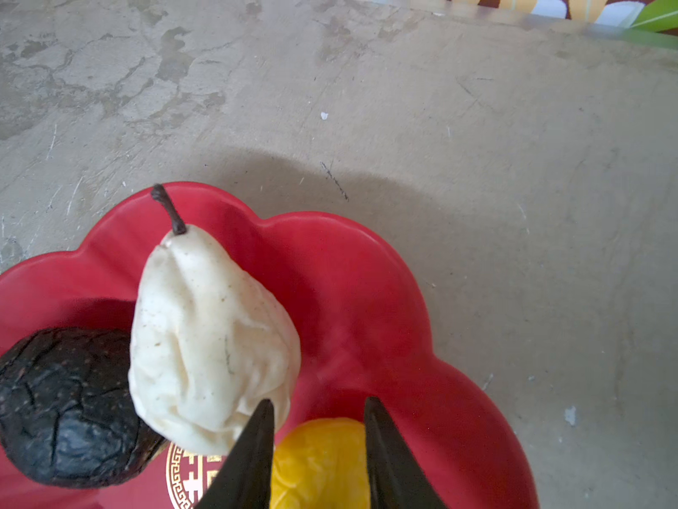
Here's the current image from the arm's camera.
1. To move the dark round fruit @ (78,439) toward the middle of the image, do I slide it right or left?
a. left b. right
b.
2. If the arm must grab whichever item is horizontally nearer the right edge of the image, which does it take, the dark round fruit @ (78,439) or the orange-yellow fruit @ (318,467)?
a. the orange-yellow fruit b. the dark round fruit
a.
